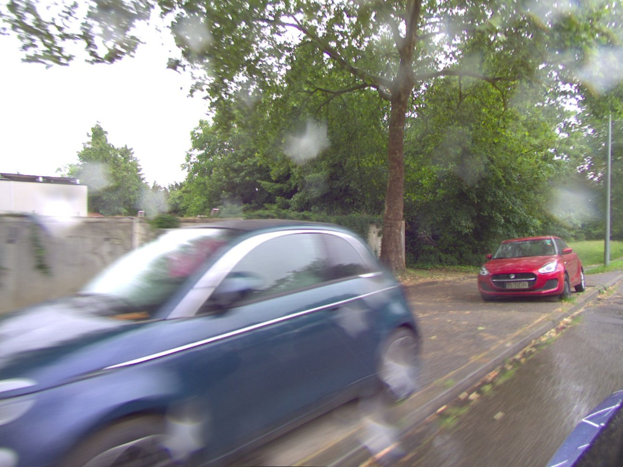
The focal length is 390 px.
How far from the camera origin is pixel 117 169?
132 ft

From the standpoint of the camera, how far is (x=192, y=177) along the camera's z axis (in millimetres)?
36523

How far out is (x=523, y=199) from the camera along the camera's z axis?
21647 mm

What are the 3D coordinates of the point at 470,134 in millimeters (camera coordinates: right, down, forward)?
(7452, -4500, 18847)

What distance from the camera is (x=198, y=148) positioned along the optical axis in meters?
36.2

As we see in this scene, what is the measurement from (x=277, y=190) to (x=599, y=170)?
28.6 m

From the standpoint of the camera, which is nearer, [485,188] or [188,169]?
[485,188]

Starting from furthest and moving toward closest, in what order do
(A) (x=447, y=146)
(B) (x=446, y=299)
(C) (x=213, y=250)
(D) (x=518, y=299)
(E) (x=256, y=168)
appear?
(E) (x=256, y=168)
(A) (x=447, y=146)
(B) (x=446, y=299)
(D) (x=518, y=299)
(C) (x=213, y=250)

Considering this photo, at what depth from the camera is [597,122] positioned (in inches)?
1537

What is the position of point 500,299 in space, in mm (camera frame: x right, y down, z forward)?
(4437, 1490, 9530)

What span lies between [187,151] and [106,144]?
11078 millimetres

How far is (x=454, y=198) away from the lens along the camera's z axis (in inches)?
794

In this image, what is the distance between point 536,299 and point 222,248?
879 centimetres

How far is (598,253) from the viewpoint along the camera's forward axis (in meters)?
43.4

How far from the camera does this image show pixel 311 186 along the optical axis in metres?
24.7

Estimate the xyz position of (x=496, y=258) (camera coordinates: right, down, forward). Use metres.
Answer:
(4.07, 0.54, 8.91)

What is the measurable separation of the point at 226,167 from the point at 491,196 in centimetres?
2026

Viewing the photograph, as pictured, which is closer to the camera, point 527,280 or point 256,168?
point 527,280

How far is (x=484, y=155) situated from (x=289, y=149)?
9366 millimetres

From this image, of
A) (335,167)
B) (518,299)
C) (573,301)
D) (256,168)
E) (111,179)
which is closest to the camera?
(573,301)

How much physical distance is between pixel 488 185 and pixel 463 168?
1.55 m

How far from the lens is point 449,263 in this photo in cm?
2088

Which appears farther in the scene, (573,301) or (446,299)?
(446,299)
